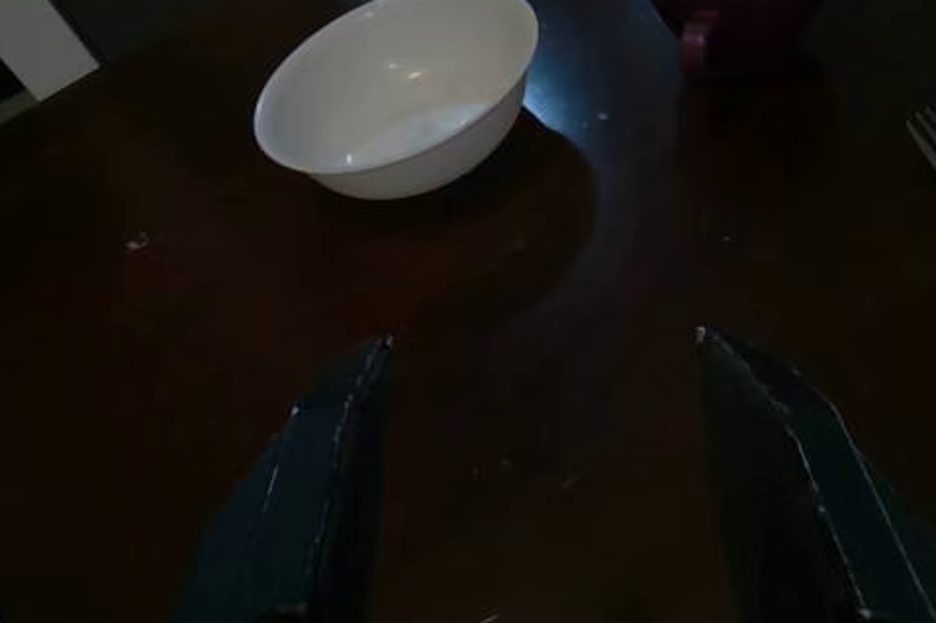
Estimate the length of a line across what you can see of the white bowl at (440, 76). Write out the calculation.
Actual size ≈ 14.2 cm
Edge pixels: (274, 160), (537, 28)
Size in pixels = √((537 - 274)² + (160 - 28)²) = 294 px
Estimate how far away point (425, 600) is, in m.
0.269
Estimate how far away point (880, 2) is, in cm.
40.0
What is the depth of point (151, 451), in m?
0.345
